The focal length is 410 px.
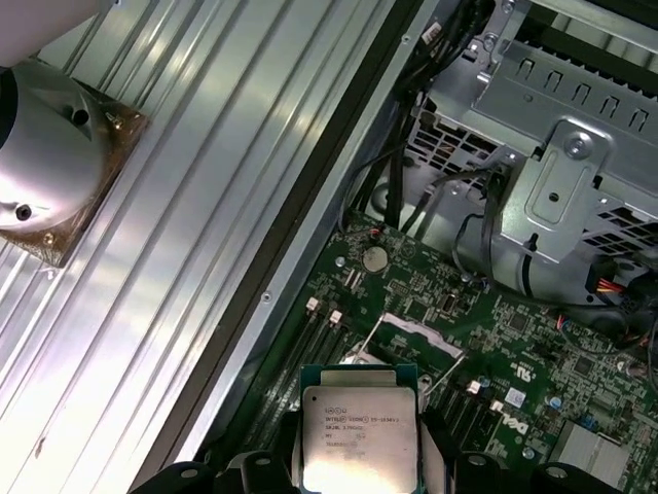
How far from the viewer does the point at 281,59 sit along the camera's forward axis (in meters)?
0.38

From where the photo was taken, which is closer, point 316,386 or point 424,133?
point 316,386

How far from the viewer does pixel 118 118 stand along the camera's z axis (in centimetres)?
36.6

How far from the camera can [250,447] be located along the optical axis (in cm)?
31.7

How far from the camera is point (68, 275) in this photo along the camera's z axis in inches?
14.27

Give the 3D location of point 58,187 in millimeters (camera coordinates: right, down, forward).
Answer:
(-220, -53, 329)

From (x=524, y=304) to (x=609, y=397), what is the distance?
0.09 meters

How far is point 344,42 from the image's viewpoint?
0.38m

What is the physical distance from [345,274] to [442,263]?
0.08m

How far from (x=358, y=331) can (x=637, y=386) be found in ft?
0.71

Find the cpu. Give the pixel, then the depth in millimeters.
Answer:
(360, 426), 151 millimeters

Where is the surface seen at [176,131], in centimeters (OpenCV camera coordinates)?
(-13.9, -11.2, 37.3)

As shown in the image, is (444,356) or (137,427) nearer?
(444,356)

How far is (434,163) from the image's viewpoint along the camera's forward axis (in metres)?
0.33

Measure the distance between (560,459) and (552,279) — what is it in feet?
0.45

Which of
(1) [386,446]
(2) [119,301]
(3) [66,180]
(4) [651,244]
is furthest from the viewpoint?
(2) [119,301]

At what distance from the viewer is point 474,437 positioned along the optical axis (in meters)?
0.31

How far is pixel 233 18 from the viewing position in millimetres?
383
